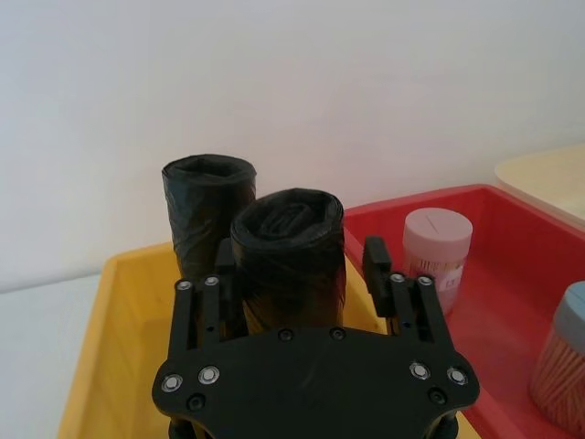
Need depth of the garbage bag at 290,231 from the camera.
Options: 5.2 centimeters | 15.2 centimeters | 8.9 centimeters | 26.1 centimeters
15.2 centimeters

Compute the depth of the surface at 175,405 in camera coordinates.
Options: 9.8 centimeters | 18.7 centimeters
9.8 centimeters

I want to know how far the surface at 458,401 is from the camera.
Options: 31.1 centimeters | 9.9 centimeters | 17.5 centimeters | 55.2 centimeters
9.9 centimeters

